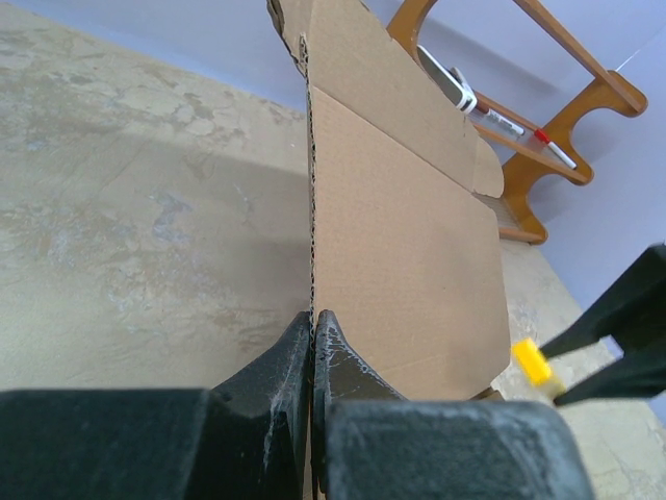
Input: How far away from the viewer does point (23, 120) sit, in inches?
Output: 13.2 in
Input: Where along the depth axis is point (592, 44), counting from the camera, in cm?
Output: 73.7 cm
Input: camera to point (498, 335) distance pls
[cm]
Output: 39.0 cm
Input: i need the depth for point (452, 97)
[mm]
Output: 491 mm
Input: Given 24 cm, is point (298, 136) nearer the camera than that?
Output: no
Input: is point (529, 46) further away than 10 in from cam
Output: yes
